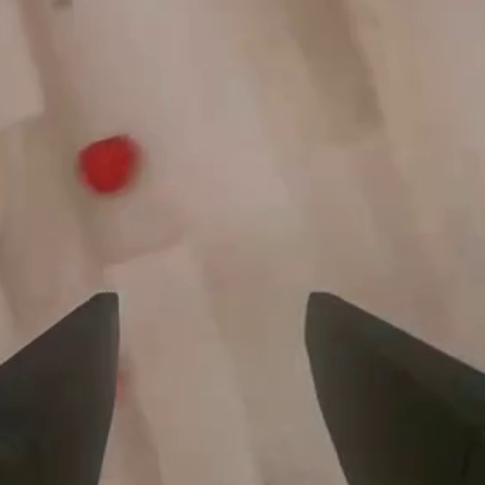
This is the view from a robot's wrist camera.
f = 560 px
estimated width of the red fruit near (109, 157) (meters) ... 0.027
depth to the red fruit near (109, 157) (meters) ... 0.242
